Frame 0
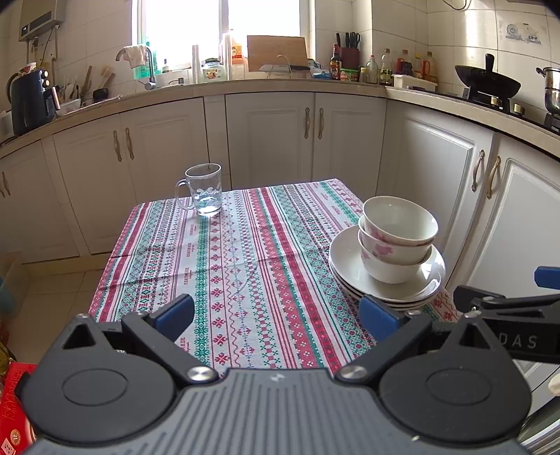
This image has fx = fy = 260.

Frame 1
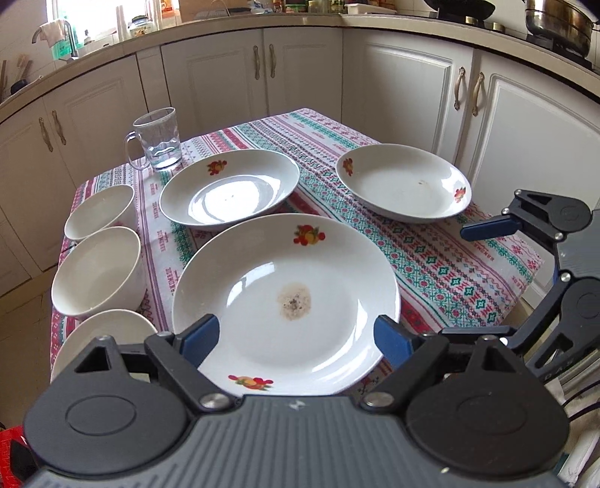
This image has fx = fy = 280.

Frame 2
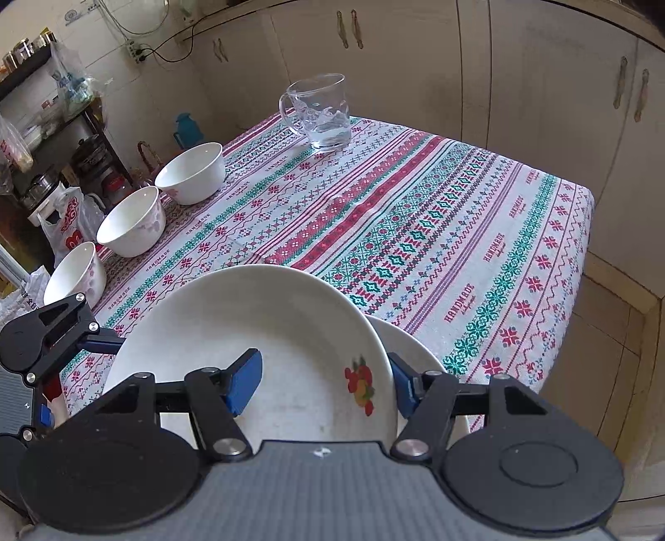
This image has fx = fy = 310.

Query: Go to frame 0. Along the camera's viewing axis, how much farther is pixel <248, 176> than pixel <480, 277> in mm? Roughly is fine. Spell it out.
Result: four hundred fifty millimetres
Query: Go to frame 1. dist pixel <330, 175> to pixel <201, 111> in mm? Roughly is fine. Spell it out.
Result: seven hundred eighty-eight millimetres
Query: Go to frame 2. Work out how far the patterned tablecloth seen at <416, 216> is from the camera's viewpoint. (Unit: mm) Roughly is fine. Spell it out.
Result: two hundred ninety-one millimetres
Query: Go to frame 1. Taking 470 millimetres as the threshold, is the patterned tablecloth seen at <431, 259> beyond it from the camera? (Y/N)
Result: N
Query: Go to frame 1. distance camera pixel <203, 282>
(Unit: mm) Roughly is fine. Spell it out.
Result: two hundred thirty-eight millimetres
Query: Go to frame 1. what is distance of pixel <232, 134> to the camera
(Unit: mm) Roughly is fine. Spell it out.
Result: five hundred twenty-six millimetres
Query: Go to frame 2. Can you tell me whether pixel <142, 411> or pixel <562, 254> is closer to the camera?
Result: pixel <142, 411>
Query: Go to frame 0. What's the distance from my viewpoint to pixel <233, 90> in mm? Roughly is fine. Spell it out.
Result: eight hundred ninety-five millimetres
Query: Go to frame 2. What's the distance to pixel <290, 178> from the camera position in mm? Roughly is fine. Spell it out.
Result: three hundred eighty-three millimetres
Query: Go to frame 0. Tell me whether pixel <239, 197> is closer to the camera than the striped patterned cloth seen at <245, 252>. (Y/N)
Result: N
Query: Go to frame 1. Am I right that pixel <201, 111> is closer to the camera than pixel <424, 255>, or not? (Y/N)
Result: N
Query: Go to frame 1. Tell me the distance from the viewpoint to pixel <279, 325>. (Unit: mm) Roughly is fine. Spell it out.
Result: two hundred twenty-three millimetres
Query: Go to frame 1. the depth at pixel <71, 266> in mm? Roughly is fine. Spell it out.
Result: two hundred twenty-six millimetres
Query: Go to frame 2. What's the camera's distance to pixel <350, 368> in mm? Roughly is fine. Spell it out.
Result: one hundred forty millimetres
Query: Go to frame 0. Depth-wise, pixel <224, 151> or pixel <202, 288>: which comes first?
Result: pixel <202, 288>
